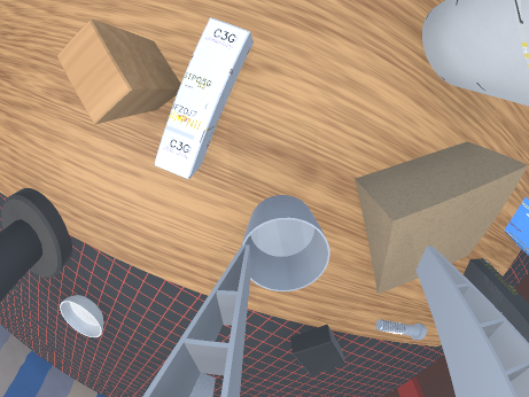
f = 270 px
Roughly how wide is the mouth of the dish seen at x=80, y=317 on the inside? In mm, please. 54
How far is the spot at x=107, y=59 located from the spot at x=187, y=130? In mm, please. 60
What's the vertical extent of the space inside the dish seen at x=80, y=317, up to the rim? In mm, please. 14
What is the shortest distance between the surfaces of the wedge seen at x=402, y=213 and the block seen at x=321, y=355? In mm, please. 56
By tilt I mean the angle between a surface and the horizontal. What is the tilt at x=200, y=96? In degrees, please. 0
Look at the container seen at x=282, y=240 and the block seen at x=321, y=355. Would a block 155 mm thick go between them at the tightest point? nope
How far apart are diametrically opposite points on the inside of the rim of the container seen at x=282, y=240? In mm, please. 51
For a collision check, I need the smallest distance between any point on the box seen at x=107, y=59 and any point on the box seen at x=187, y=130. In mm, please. 6
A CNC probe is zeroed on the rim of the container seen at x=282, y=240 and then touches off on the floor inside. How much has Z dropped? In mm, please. 35
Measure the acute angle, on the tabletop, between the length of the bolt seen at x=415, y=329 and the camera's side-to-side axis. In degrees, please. 23
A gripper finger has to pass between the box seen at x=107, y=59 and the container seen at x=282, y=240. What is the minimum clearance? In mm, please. 89
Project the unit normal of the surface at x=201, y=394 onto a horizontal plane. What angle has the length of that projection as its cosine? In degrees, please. 0
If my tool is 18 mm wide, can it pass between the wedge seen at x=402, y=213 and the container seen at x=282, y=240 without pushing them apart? yep
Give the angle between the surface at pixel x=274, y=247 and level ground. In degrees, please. 0
